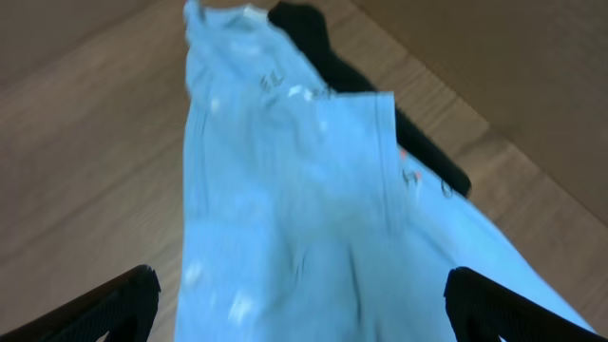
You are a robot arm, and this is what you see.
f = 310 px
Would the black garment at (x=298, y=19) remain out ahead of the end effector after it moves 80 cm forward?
No
